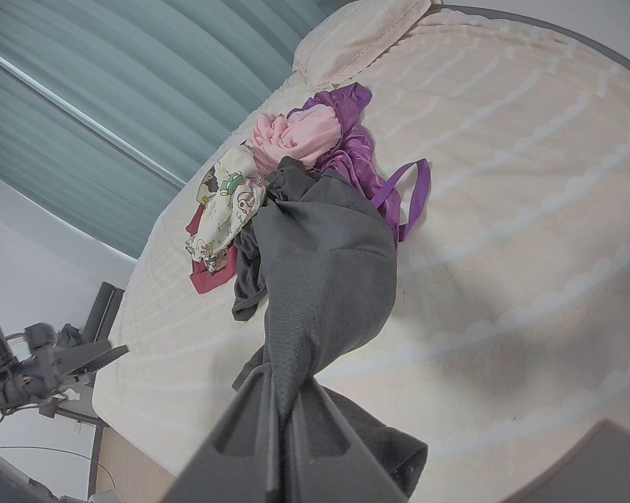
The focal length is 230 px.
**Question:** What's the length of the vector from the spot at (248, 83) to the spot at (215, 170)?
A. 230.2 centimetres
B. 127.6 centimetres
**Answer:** B

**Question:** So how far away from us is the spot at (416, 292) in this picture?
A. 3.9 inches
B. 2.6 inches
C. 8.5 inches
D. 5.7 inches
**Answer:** C

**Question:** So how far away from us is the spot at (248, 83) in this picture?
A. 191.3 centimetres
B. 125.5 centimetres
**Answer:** B

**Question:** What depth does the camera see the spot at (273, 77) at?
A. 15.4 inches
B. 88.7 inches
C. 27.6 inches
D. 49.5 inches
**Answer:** D

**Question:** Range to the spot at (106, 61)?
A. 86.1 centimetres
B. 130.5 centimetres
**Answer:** A

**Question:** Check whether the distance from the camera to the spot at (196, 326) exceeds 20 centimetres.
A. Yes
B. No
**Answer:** A

